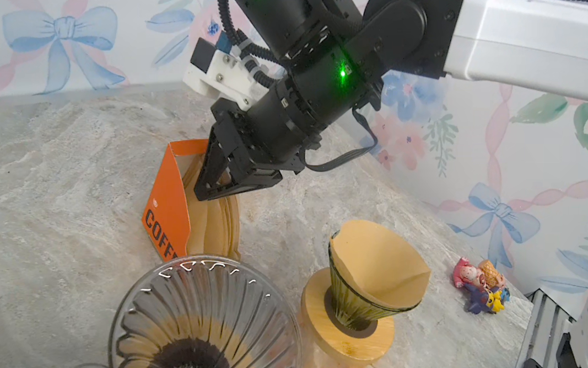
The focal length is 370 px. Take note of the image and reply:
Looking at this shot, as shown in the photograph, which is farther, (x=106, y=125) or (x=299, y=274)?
(x=106, y=125)

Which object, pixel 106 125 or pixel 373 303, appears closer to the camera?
pixel 373 303

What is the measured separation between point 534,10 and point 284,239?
1.279ft

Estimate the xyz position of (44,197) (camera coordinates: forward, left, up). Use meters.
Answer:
(0.447, 0.281, -0.016)

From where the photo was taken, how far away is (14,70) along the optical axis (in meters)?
0.550

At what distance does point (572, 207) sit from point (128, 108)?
2.570 ft

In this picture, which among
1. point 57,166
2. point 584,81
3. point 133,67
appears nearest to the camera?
point 584,81

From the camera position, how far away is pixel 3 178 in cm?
44.5

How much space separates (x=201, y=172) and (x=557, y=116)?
24.17 inches

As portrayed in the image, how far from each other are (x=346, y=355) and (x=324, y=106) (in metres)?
0.206

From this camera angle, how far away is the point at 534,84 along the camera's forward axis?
267mm

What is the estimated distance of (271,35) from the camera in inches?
12.20

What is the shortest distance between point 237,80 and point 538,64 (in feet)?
0.855

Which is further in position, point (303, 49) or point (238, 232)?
point (238, 232)

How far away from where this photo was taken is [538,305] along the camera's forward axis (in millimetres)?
670

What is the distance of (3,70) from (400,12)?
0.537m

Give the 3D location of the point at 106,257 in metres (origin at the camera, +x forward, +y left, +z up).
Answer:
(0.420, 0.204, -0.078)

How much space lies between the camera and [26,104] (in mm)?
540

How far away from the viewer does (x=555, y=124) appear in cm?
63.3

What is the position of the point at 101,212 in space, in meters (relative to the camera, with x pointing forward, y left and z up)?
(0.461, 0.227, -0.034)

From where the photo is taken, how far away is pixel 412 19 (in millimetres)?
260

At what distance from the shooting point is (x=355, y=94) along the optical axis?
0.315m

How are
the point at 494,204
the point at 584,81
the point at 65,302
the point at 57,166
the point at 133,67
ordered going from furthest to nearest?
1. the point at 494,204
2. the point at 133,67
3. the point at 57,166
4. the point at 65,302
5. the point at 584,81
